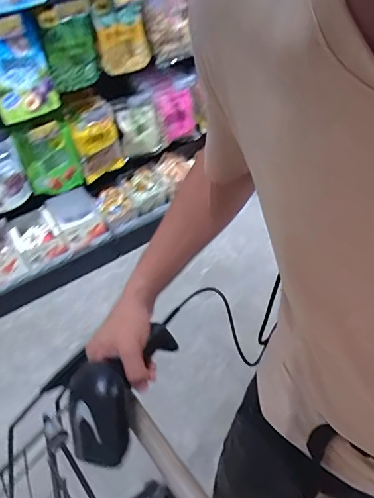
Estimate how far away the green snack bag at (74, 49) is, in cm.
132.4
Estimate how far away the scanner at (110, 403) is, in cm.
45.4
